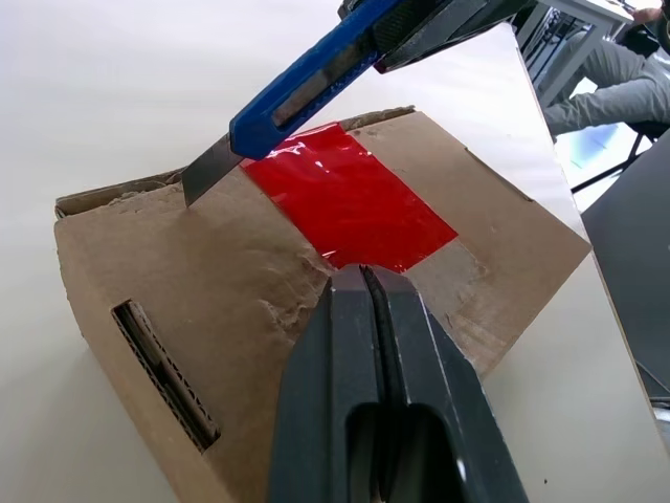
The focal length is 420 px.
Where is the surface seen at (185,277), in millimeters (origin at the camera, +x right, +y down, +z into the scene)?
(-36, 6, 98)

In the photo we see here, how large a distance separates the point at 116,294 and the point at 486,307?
3.86 inches

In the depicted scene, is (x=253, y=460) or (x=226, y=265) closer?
(x=253, y=460)

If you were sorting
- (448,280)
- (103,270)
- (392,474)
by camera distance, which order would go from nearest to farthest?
(392,474) → (103,270) → (448,280)

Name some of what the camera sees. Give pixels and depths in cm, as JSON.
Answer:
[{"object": "bright red tape strip", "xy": [352, 200], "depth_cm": 13.3}, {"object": "slim blue utility cutter", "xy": [314, 90], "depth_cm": 11.0}]

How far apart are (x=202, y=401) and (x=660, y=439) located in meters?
0.18

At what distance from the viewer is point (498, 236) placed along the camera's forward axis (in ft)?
0.47

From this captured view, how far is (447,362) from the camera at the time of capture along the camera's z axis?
6.4cm

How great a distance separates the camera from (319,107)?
0.379ft

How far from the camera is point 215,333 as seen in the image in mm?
91

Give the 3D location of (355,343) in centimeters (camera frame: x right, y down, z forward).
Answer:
(0.3, 1.4, 6.7)

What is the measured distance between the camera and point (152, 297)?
9.3 centimetres

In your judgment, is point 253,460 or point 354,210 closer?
point 253,460

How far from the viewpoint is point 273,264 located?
0.11 metres

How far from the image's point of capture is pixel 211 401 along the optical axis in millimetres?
81

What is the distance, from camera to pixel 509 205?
156 millimetres

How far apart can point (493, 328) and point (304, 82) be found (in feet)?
0.28

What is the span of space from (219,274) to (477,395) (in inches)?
2.60
